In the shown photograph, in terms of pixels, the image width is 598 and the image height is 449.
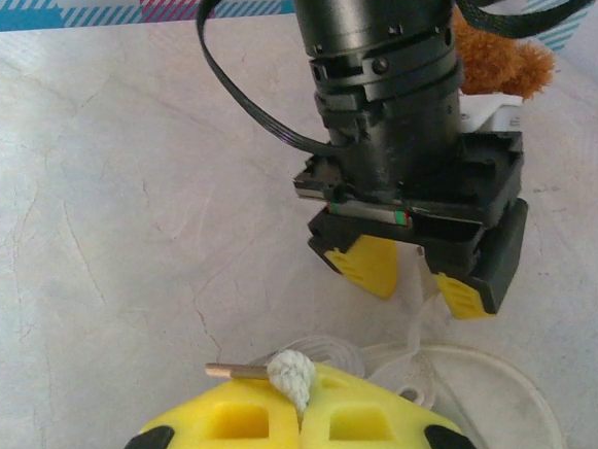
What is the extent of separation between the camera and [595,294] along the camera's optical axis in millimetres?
278

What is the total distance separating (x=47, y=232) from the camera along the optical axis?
0.838 ft

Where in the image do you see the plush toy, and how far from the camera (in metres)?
(498, 61), 0.284 metres

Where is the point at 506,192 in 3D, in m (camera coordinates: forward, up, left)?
(0.158, 0.013, -0.081)

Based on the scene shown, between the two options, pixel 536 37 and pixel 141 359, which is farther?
pixel 536 37

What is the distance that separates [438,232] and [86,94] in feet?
1.048

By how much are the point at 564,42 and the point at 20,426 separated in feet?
2.069

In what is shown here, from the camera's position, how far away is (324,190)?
0.186 m

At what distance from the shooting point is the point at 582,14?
1.542 ft

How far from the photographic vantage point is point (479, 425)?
0.546 feet

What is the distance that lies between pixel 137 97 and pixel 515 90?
0.308 meters

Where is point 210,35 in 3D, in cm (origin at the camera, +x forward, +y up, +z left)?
(42.4, 19.8, 9.3)

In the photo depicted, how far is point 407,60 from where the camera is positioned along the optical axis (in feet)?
0.458

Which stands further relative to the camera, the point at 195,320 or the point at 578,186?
the point at 578,186

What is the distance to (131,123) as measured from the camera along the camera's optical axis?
0.328 m

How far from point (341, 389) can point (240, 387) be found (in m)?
0.019

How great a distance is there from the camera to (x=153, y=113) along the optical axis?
0.338 m

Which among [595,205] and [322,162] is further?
[595,205]
